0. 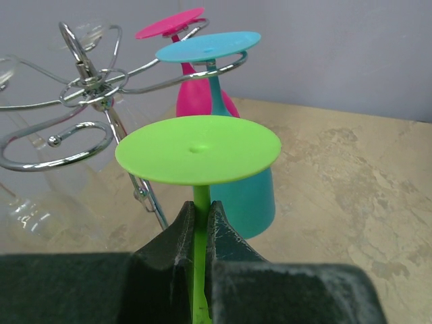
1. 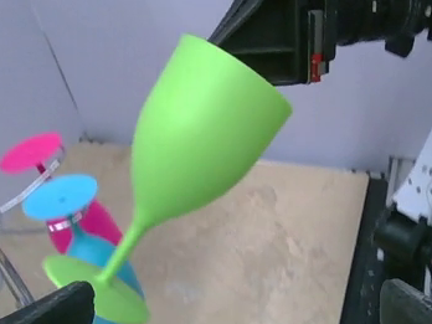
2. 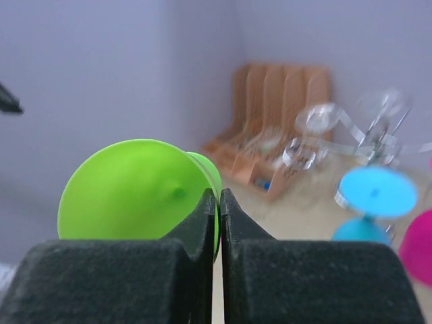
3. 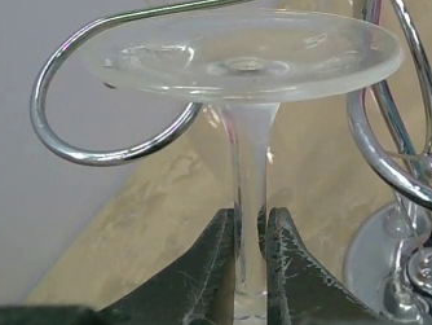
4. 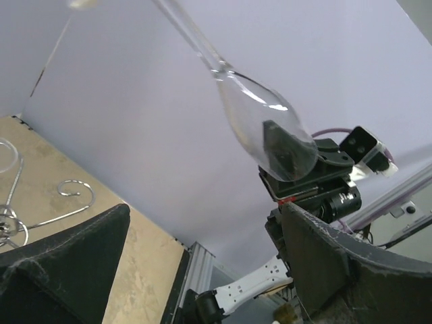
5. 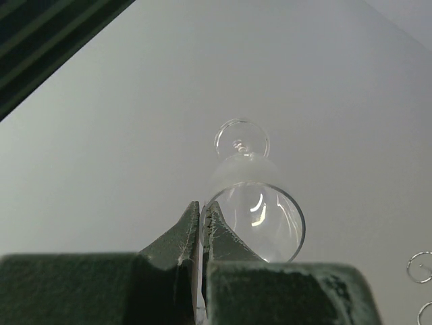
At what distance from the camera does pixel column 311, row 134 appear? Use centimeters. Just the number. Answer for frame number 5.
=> 62.5
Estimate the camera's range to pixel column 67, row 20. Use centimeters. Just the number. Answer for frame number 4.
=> 72.3
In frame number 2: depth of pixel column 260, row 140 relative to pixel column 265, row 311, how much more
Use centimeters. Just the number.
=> 88.3
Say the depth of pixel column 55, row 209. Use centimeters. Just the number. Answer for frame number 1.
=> 48.6
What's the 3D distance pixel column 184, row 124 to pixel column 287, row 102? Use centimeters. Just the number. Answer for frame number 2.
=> 34.3
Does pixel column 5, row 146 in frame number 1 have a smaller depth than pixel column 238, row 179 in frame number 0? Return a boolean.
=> False
